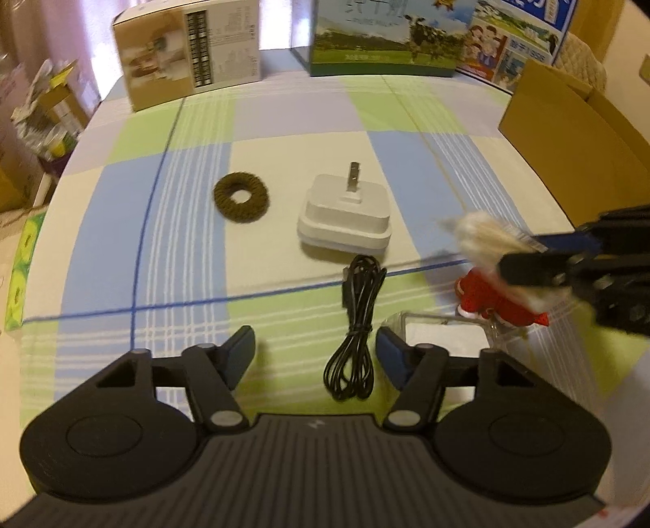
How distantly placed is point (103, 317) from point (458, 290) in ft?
0.876

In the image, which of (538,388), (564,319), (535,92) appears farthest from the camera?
(535,92)

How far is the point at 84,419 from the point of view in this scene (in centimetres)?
4.7

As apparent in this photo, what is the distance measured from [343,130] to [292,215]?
5.31 inches

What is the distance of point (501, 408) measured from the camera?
0.184 feet

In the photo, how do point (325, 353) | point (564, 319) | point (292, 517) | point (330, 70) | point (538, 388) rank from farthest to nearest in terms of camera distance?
point (330, 70) → point (564, 319) → point (325, 353) → point (538, 388) → point (292, 517)

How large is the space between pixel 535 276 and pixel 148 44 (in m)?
0.422

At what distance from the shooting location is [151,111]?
0.317m

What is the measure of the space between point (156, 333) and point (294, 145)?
216 mm

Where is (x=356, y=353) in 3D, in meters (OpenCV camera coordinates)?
(0.024, 0.057, 0.177)

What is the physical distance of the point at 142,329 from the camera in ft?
0.598

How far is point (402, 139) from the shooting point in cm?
31.2

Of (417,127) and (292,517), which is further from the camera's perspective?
(417,127)

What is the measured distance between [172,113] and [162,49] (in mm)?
88

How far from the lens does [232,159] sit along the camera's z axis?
0.274 metres

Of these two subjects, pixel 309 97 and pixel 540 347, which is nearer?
pixel 540 347

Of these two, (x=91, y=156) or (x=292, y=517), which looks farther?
(x=91, y=156)

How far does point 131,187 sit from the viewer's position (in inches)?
9.77

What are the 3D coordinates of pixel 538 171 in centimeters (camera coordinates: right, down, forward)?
(29.1, -11.5, 30.9)

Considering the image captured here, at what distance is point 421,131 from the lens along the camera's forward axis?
327mm

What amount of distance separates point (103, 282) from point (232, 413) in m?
0.202

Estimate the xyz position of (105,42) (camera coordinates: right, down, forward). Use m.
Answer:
(-0.901, -0.924, 0.797)

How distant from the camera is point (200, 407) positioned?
0.063 meters
